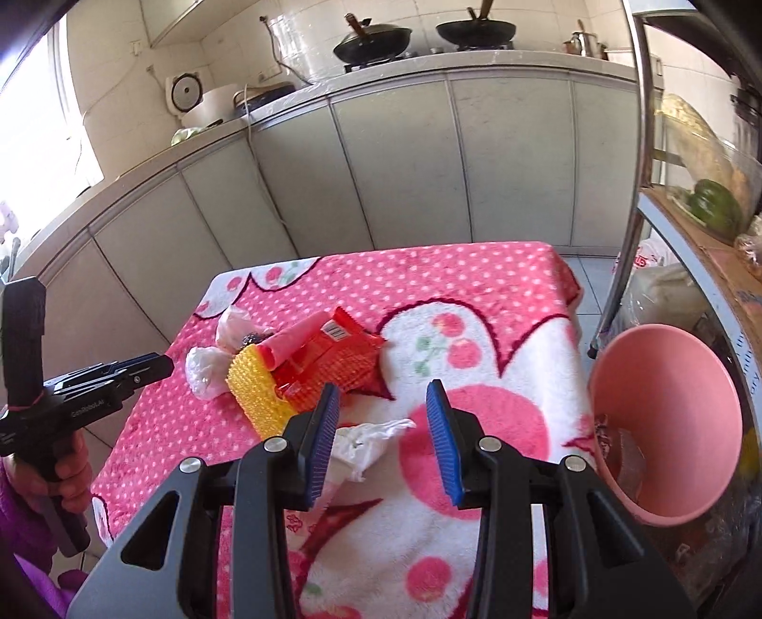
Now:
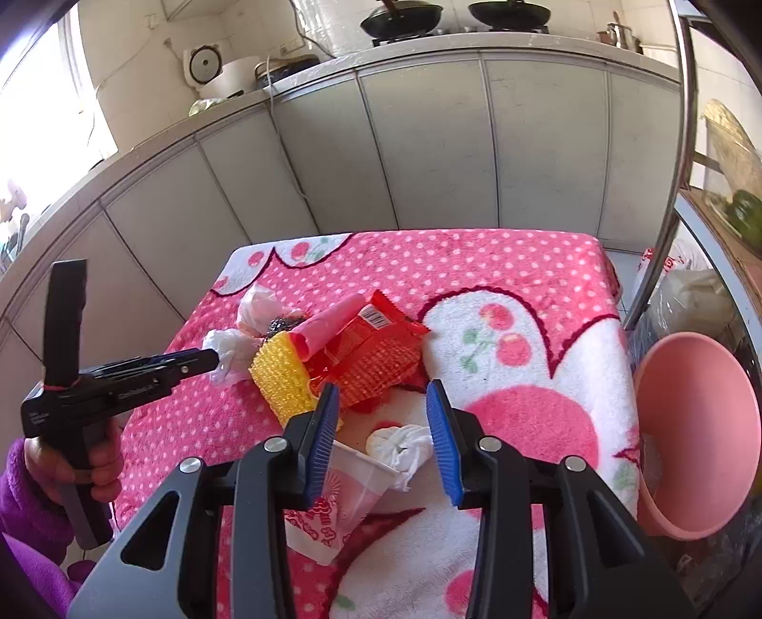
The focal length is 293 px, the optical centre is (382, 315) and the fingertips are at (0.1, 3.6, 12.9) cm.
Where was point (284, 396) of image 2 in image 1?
[254, 400]
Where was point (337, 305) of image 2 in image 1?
[302, 322]
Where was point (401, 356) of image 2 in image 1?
[358, 364]
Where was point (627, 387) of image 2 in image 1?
[575, 380]
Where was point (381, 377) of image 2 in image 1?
[340, 382]
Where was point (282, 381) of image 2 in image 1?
[252, 387]
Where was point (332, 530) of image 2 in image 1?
[297, 518]
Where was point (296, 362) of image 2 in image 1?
[264, 370]
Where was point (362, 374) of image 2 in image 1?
[323, 380]
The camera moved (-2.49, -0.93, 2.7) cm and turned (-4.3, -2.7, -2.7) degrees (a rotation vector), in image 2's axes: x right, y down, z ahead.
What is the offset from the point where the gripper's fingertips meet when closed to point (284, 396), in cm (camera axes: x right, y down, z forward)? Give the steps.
Match in image 1: (254, 400)
Lens distortion: too large to triangulate
Depth ≈ 18.3 cm
Right of the camera ≈ -6.6 cm
Down from the camera ≈ 5.5 cm
Offset = (right, down, depth) − fingertips = (-6.6, 5.5, 18.3) − (0.1, 3.6, 12.9) = (-6.7, 1.9, 5.4) cm
Between the fingers? no
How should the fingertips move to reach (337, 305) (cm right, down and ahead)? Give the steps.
Match in image 1: (302, 322)
Lens distortion: too large to triangulate
Depth ≈ 24.7 cm
Right of the camera = (x − centre x) × depth ÷ focal length = (337 − 382) × 24.7 ÷ 293 = -3.8 cm
Down from the camera = (y − centre y) × depth ÷ focal length = (305 − 315) × 24.7 ÷ 293 = -0.8 cm
Offset = (right, down, depth) − fingertips = (-3.8, -0.8, 24.7) − (0.1, 3.6, 12.9) = (-3.9, -4.4, 11.8) cm
Between the fingers? no
